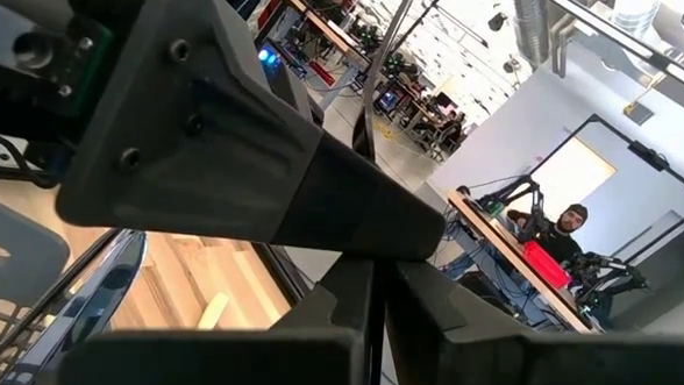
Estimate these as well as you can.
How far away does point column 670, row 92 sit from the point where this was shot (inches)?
Looks like 139.4 in.
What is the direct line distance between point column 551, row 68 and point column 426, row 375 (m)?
Around 4.883 m.
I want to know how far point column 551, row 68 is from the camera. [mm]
Roughly 4139 mm from the viewpoint.
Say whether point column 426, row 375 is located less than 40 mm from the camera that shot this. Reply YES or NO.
NO
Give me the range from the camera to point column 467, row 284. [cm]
Roughly 248.5 cm.
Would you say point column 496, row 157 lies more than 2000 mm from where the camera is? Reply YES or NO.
YES
